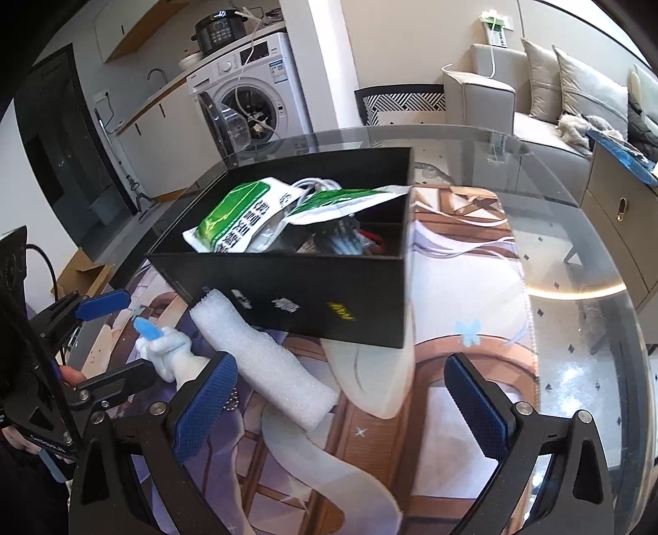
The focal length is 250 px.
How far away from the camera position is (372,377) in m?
0.137

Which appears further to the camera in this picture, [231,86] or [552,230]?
[231,86]

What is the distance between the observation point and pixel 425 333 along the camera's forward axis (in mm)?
147

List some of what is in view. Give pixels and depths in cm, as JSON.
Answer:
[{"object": "matt black cardboard box", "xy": [296, 288], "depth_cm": 12.1}, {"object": "foam roll", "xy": [263, 362], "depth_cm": 12.3}, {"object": "smooth printed mat", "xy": [465, 288], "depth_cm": 16.1}]

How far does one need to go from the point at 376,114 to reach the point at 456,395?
1.638 m

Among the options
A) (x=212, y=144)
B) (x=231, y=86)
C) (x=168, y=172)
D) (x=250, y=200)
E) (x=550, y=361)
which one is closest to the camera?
(x=550, y=361)

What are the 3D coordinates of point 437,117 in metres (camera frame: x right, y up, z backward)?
(0.587, 1.020, -1.204)

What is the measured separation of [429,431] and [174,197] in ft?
7.556

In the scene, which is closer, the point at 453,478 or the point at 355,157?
the point at 453,478

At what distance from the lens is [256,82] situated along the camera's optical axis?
0.820 m

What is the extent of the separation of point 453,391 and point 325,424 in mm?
71

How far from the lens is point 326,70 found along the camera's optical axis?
772 millimetres

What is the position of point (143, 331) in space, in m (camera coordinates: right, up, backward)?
(-0.156, -0.036, -0.152)

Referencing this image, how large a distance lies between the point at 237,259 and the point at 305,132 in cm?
114.6

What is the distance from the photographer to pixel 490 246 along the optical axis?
180 millimetres

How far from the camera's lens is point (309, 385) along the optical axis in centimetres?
12.0

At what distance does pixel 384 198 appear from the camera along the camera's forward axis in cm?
11.2

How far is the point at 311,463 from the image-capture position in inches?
4.31
